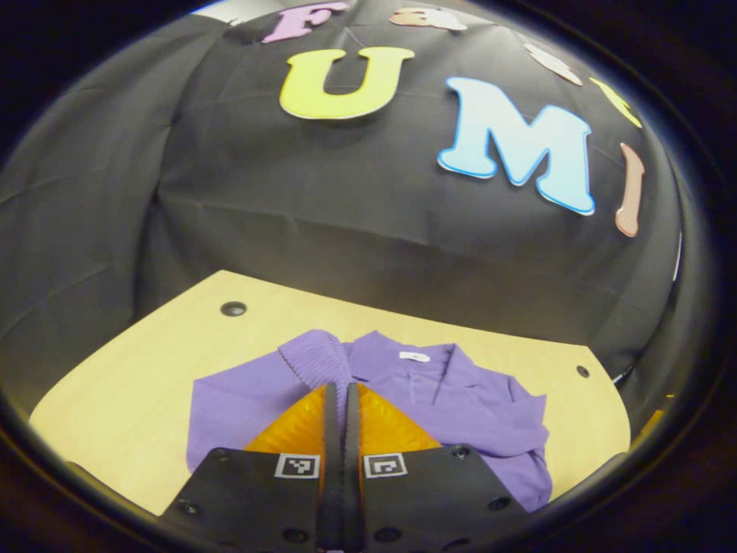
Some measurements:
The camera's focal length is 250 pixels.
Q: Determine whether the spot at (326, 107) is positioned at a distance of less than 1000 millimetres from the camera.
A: Yep
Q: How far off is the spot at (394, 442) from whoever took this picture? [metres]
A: 0.079 metres
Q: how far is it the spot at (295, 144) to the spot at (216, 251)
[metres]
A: 0.434 metres
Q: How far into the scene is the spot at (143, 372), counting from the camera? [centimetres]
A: 23.8 centimetres
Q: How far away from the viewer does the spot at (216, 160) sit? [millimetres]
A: 547 millimetres
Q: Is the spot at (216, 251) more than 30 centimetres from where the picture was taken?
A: Yep
